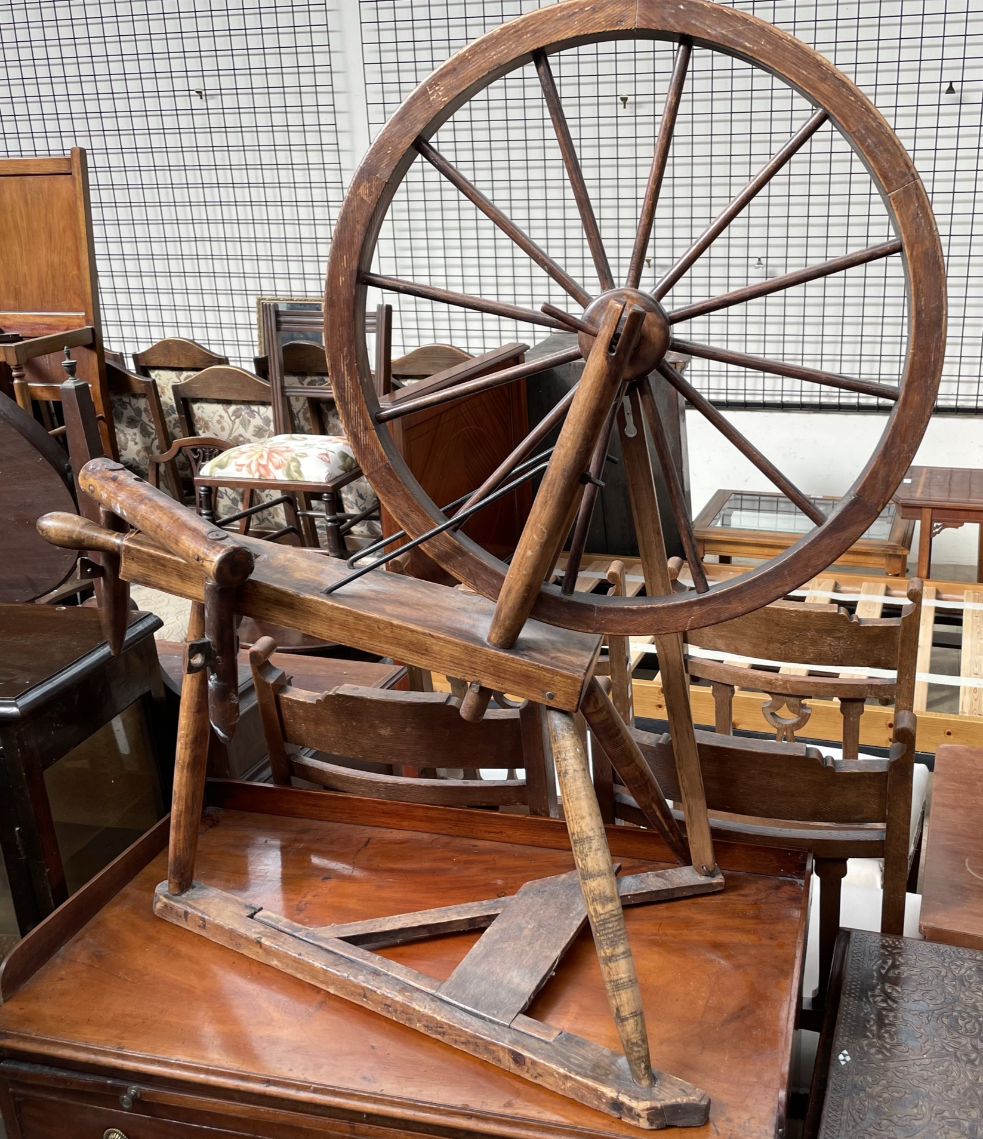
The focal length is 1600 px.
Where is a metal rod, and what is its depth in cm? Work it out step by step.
Pixel: (438, 529)
Edges: (324, 593), (546, 467)
Span in pixels = √((546 - 324)² + (593 - 467)²) = 255 px
True span ≈ 27.8 cm
Depth = focal length · true span / span in pixels = 1600 · 27.8 / 255 = 174.4 cm
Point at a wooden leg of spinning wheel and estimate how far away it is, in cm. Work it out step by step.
Pixel: (666, 643)
Edges: (632, 387), (704, 873)
Span in pixels = √((704 - 632)² + (873 - 387)²) = 491 px
True span ≈ 57.8 cm
Depth = focal length · true span / span in pixels = 1600 · 57.8 / 491 = 188.4 cm
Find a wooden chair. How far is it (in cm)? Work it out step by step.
Pixel: (400, 744)
Edges: (261, 714), (552, 778)
Span in pixels = √((552 - 261)² + (778 - 714)²) = 298 px
True span ≈ 39.2 cm
Depth = focal length · true span / span in pixels = 1600 · 39.2 / 298 = 210.5 cm
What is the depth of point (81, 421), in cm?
250.4
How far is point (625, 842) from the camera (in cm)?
203.5
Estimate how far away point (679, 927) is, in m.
1.903
